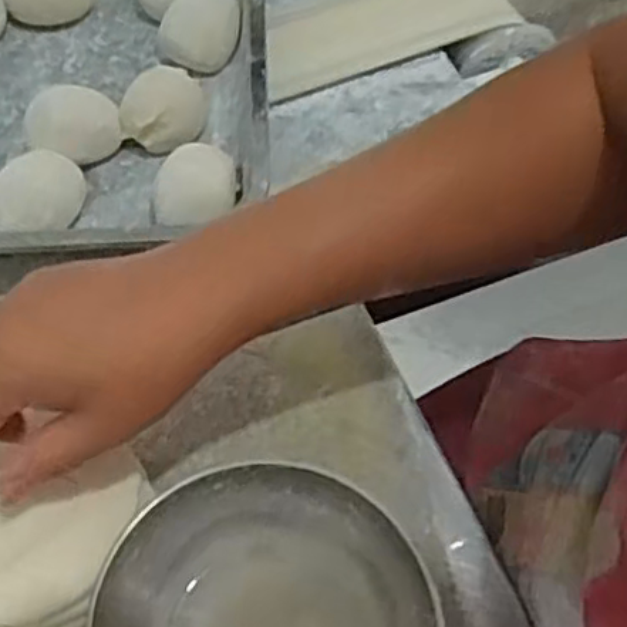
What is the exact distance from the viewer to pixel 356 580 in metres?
0.398

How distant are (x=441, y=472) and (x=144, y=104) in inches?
11.30

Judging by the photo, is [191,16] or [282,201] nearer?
[282,201]

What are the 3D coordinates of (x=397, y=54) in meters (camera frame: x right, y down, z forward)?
(0.058, -0.181, 0.611)

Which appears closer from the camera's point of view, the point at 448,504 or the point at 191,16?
the point at 448,504

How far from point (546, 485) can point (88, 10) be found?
46.1 cm

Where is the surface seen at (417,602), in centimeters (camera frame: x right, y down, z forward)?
(4.5, 12.7, 38.9)

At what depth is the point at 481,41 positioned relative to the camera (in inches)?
24.34

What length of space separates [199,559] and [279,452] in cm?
8.4

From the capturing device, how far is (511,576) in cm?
43.7

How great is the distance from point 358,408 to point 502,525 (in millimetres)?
96

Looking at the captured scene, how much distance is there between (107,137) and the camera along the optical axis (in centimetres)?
55.9

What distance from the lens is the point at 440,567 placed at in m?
0.438

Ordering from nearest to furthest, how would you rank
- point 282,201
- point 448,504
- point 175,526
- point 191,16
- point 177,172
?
point 282,201, point 175,526, point 448,504, point 177,172, point 191,16

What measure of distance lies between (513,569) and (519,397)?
118 mm

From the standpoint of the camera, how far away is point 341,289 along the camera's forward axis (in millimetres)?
362

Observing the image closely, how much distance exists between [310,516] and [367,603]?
45 mm

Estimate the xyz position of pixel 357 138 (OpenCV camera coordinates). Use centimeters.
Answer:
(2.9, -11.6, 58.1)

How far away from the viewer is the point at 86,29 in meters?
0.633

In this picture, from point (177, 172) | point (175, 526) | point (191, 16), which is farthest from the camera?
point (191, 16)

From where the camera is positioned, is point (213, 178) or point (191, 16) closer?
point (213, 178)

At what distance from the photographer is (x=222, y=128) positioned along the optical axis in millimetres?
582

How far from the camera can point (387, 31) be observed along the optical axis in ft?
2.019
